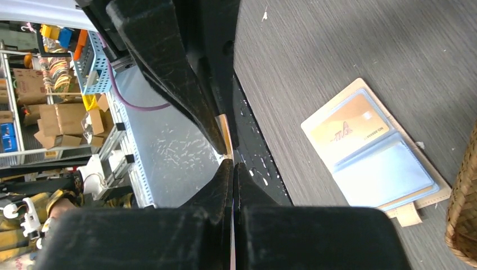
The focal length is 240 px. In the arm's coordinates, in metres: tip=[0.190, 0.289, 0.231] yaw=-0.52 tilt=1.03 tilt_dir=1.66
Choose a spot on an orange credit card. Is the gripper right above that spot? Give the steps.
Orange credit card: at (355, 126)
Spot straight below the gripper: (354, 136)
Offset right in the picture ≈ 0.000 m
Offset up in the picture ≈ 0.014 m
Picture right, in the arm's axes = (cos(yaw), sin(yaw)) = (cos(-0.52), sin(-0.52)) = (0.868, -0.497)
Picture up, in the arm's axes = (-sin(yaw), cos(yaw)) = (0.497, 0.868)
Move = offset right * picture right + offset up * picture up = 0.000 * (0.868, -0.497) + 0.014 * (0.497, 0.868) = (0.007, 0.012) m
New position = tip + move = (0.190, 0.289) + (0.007, 0.012) = (0.197, 0.301) m
Distance to move = sqrt(0.007^2 + 0.012^2) = 0.014 m
Lined up (within 0.02 m)? 0.014 < 0.02, so yes
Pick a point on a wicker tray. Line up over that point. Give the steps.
Wicker tray: at (461, 230)
Spot straight below the gripper: (354, 136)
Offset right in the picture ≈ 0.106 m
Offset up in the picture ≈ -0.078 m
Picture right, in the arm's axes = (cos(yaw), sin(yaw)) = (cos(-0.52), sin(-0.52)) = (0.868, -0.497)
Picture up, in the arm's axes = (-sin(yaw), cos(yaw)) = (0.497, 0.868)
Move = offset right * picture right + offset up * picture up = 0.106 * (0.868, -0.497) + (-0.078) * (0.497, 0.868) = (0.053, -0.120) m
New position = tip + move = (0.190, 0.289) + (0.053, -0.120) = (0.243, 0.169) m
Distance to move = sqrt(0.053^2 + (-0.120)^2) = 0.131 m
Lined up to begin with (within 0.02 m)? 0.131 >= 0.02, so no
